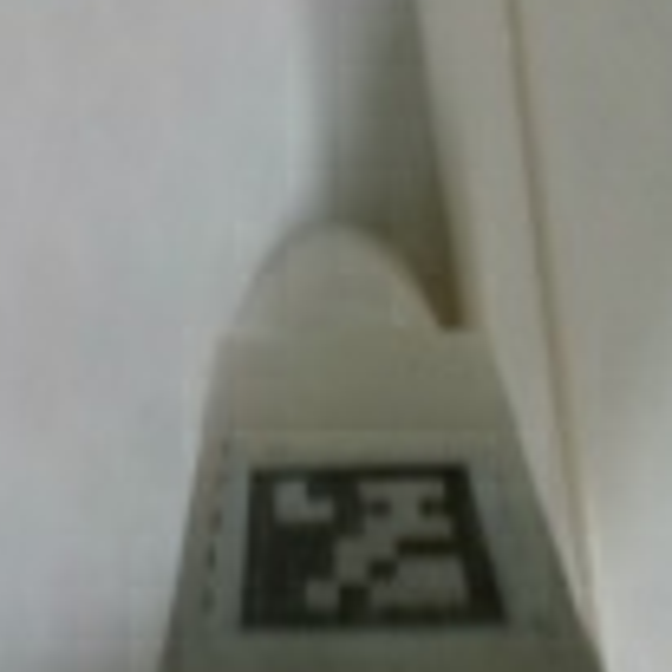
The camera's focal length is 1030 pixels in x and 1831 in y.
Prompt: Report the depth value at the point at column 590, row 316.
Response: 120 mm

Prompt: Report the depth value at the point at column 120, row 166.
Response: 136 mm

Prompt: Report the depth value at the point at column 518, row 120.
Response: 116 mm

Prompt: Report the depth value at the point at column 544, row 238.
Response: 118 mm

